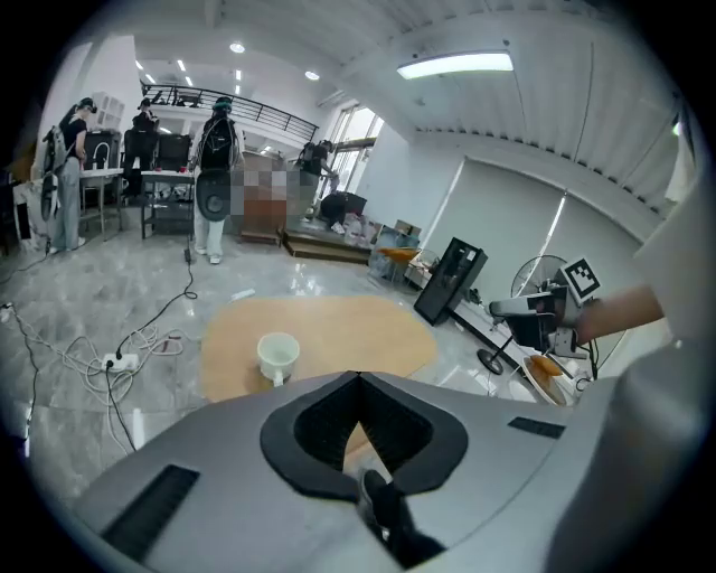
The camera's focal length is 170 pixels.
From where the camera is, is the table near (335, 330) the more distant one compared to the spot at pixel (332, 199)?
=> nope
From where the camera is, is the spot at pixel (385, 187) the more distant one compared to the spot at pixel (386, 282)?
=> yep
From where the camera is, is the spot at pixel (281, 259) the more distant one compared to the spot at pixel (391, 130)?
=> nope
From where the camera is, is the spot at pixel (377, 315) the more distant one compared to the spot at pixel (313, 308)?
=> yep
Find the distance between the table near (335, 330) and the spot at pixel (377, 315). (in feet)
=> 1.0ft
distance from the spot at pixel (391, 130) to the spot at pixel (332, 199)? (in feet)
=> 8.4ft
